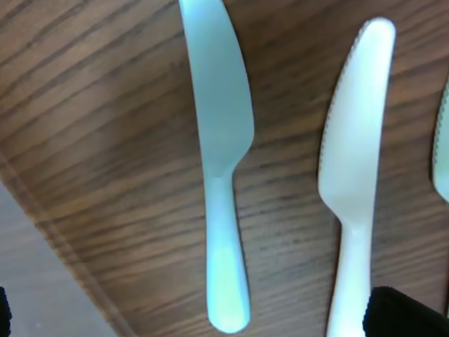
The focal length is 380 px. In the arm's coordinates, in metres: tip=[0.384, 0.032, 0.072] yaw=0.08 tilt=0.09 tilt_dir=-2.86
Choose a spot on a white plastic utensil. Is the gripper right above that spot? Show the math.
White plastic utensil: pixel (350, 142)
Going straight down, the gripper lands at: (198, 170)
Offset right in the picture ~ 0.062 m
Offset up in the picture ~ 0.016 m
Picture right, in the arm's axes = (cos(yaw), sin(yaw)) = (cos(0.08), sin(0.08)) = (0.997, 0.080)
Picture up, in the arm's axes = (-sin(yaw), cos(yaw)) = (-0.080, 0.997)
Move = offset right * picture right + offset up * picture up = 0.062 * (0.997, 0.080) + 0.016 * (-0.080, 0.997) = (0.061, 0.021) m
New position = tip + move = (0.384, 0.032) + (0.061, 0.021) = (0.445, 0.053) m
Length of the move = sqrt(0.061**2 + 0.021**2) = 0.065 m
Lined up (within 0.02 m)? 0.065 >= 0.02, so no
